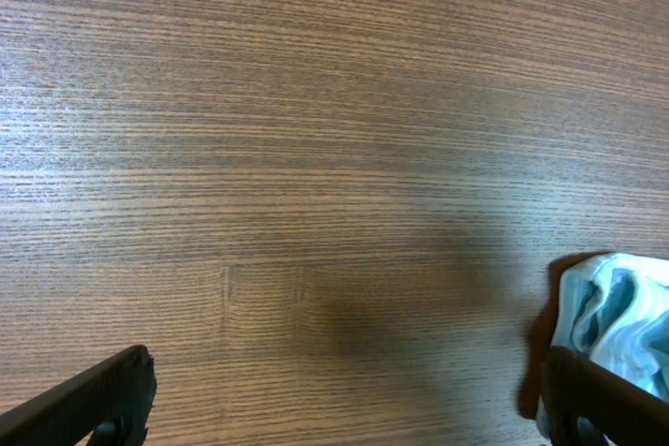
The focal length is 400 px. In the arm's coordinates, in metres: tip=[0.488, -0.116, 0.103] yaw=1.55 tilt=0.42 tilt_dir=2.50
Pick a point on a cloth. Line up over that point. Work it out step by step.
Cloth: at (652, 317)
Spot straight below the gripper: (293, 264)
Gap right in the image ~ 0.215 m
Gap up in the image ~ -0.040 m
Image right, in the arm's axes = (cos(yaw), sin(yaw)) = (cos(1.55), sin(1.55)) = (0.021, 1.000)
Image up, in the arm's axes = (-sin(yaw), cos(yaw)) = (-1.000, 0.021)
Move = gap right * image right + gap up * image up = 0.215 * (0.021, 1.000) + (-0.040) * (-1.000, 0.021) = (0.045, 0.214) m
New position = tip + move = (0.488, -0.116) + (0.045, 0.214) = (0.533, 0.098) m
Length of the move = sqrt(0.045**2 + 0.214**2) = 0.219 m
Lined up before moving (within 0.02 m)? 0.219 >= 0.02, so no
